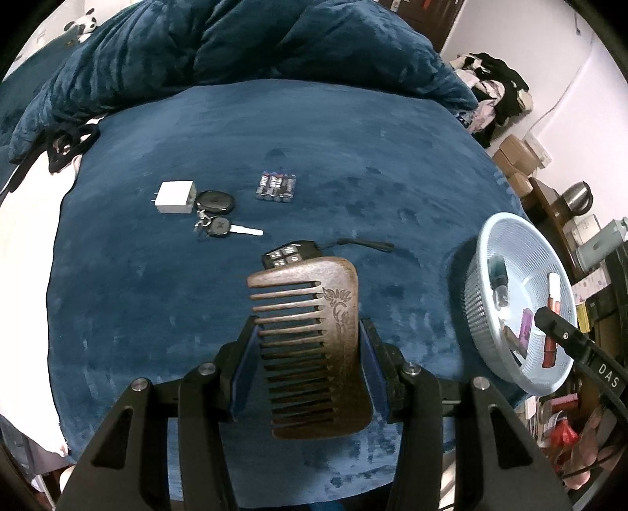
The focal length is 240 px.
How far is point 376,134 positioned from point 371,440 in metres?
0.504

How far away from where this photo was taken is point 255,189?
315 millimetres

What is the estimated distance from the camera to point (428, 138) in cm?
47.2

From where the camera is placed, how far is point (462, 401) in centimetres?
6.1

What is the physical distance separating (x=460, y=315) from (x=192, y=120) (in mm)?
574

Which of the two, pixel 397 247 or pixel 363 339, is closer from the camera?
pixel 363 339

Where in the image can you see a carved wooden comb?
(310, 346)

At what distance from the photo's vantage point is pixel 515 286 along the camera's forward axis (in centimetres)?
29.7

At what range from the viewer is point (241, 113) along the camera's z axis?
1.352ft

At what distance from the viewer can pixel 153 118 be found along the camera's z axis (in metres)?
0.388

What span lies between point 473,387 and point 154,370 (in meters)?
0.257

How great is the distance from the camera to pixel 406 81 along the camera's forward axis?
53.2 cm

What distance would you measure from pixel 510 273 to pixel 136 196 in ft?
1.988

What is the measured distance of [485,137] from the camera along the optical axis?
1266mm

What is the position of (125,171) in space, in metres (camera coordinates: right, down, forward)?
(-0.326, -0.157, 0.305)

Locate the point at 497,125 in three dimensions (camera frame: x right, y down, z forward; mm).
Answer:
(1291, -960, 1119)

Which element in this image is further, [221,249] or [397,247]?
[397,247]

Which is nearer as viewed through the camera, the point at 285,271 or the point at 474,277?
the point at 285,271
